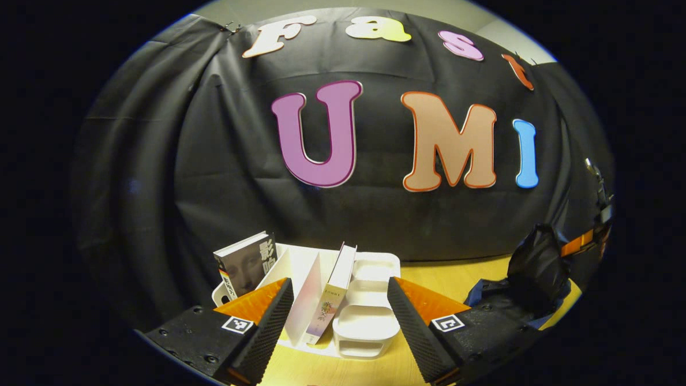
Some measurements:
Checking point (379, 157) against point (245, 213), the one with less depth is point (379, 157).
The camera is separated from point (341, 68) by 44.9 cm.
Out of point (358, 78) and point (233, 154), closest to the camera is point (358, 78).
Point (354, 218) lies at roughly 56.2 cm from the camera.
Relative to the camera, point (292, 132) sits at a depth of 49.8 cm.
